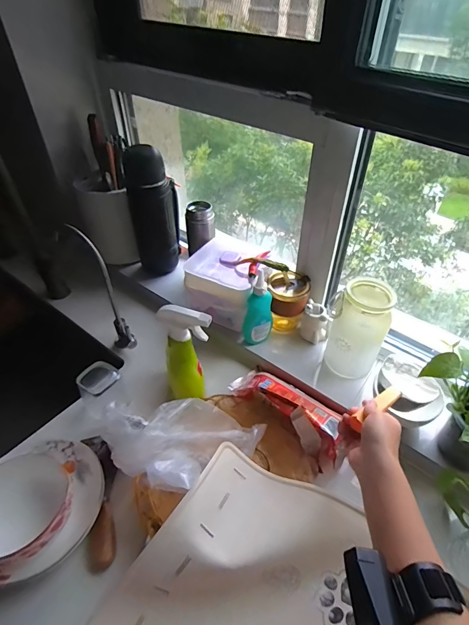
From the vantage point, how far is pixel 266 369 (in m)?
0.716

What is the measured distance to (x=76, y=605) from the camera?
48.0cm

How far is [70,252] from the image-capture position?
2.602 feet

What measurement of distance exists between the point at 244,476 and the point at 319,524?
125 mm

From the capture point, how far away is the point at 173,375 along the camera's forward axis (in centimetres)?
62.8

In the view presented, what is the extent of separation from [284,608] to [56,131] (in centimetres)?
100.7

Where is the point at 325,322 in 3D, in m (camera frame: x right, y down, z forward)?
(0.181, 0.020, 0.687)

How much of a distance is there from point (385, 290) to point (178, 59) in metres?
0.690

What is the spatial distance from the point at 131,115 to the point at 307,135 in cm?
53.7

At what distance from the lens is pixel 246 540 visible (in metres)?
0.473

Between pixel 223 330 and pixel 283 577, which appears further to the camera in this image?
pixel 223 330

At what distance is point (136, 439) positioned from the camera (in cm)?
47.9

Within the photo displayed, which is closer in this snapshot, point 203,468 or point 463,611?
point 463,611

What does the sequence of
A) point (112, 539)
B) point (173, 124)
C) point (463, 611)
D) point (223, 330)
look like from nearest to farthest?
point (463, 611) → point (112, 539) → point (223, 330) → point (173, 124)

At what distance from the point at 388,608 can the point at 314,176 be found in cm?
57.4

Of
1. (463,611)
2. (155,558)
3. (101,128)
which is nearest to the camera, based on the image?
(463,611)

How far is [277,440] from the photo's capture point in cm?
59.4

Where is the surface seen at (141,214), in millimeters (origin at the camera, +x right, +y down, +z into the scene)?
(-209, -222, 817)

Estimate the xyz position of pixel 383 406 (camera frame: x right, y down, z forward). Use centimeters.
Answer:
(21.6, 13.6, 49.6)

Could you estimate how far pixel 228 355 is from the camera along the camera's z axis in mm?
744

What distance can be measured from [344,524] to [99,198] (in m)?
0.799

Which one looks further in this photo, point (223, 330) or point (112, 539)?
point (223, 330)

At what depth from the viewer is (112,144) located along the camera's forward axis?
32.78 inches
